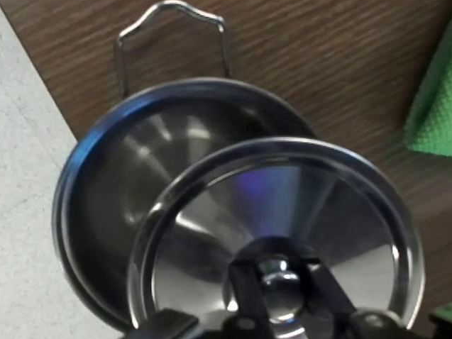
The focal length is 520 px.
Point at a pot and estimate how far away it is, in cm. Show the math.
Position in the image: (193, 115)
Edge pixels: (67, 274), (247, 84)
Size in the image = sqrt((247 - 67)**2 + (274 - 84)**2) = 262 px
Real size ~ 9.0 cm
Distance from the camera = focal length * real size / size in the image = 520 * 9.0 / 262 = 17.9 cm
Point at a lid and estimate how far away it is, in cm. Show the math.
Position in the image: (294, 189)
Edge pixels: (137, 232), (415, 231)
Size in the image = sqrt((415 - 137)**2 + (232 - 231)**2) = 278 px
Real size ~ 9.3 cm
Distance from the camera = focal length * real size / size in the image = 520 * 9.3 / 278 = 17.4 cm
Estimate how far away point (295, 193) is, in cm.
16.7
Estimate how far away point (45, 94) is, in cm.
81.8
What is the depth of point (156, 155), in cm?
18.6
